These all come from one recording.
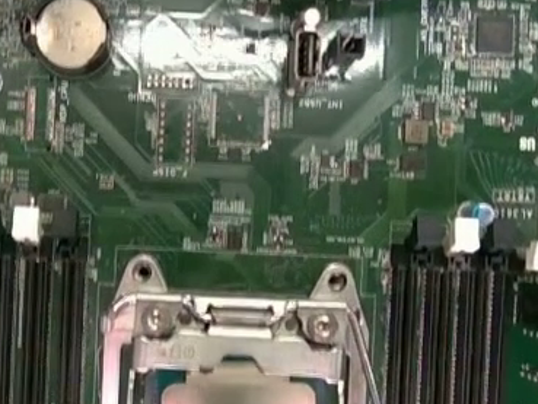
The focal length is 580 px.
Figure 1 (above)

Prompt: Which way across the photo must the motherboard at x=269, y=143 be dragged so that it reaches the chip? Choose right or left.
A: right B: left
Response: A

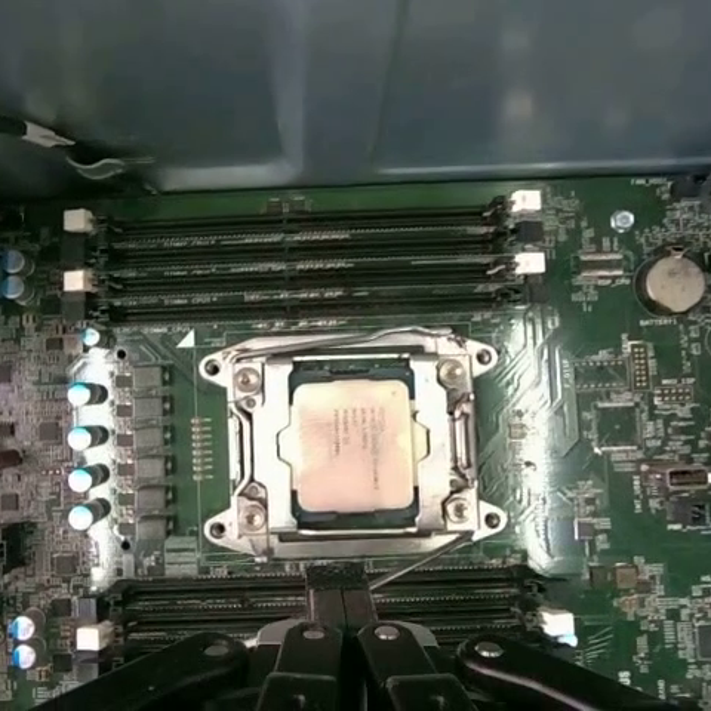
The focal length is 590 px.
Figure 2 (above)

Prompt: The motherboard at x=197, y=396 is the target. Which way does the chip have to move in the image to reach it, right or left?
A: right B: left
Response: B

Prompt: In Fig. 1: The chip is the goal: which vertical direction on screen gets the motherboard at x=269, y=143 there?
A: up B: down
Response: A

